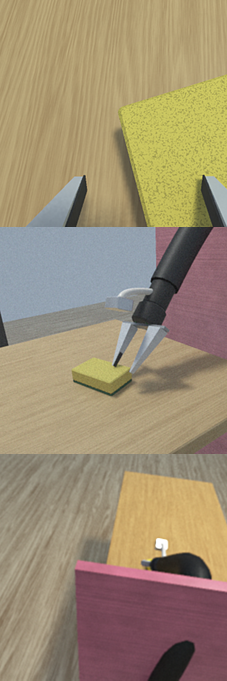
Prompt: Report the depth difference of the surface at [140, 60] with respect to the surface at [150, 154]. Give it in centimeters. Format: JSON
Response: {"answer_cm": 5.9}

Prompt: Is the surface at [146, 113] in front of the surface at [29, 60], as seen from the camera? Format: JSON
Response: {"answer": true}

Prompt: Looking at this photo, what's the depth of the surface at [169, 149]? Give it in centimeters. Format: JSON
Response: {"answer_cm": 12.1}

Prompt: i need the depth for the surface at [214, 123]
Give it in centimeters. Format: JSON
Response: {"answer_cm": 12.1}

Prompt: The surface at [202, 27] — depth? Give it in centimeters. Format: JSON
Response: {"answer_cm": 18.0}

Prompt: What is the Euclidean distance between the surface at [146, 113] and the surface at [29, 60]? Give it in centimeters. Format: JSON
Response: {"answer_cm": 12.3}

